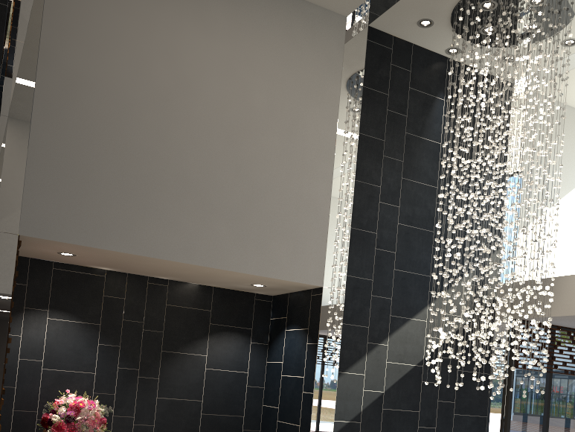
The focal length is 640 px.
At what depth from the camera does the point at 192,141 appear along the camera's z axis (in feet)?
22.4

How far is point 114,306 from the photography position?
740 centimetres

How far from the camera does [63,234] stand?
6.06m

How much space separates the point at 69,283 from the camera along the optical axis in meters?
7.23

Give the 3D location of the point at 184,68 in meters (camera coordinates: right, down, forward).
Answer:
(-1.05, -1.45, 6.95)

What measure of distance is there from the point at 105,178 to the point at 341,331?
3016 mm

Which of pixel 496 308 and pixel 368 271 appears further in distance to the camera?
pixel 368 271

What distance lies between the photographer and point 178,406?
750 centimetres

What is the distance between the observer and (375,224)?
304 inches

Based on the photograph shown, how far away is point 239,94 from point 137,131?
1229 mm

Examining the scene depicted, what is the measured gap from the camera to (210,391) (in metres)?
7.72

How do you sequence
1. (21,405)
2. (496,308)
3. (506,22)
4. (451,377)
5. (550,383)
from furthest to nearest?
(550,383), (451,377), (506,22), (21,405), (496,308)

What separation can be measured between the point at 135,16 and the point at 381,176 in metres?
3.18

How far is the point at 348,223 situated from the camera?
7.55 meters

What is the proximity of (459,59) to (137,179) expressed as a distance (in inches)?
178

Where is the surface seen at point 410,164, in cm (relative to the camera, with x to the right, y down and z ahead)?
(150, -59, 812)

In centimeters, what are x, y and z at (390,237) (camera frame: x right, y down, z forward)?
(124, 27, 780)

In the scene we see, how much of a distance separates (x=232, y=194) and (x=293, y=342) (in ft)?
6.42

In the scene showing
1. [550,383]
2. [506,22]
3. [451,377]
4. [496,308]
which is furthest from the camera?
[550,383]

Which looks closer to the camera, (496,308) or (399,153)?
(496,308)

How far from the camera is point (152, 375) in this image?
7435 mm

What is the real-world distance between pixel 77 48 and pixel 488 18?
4112mm
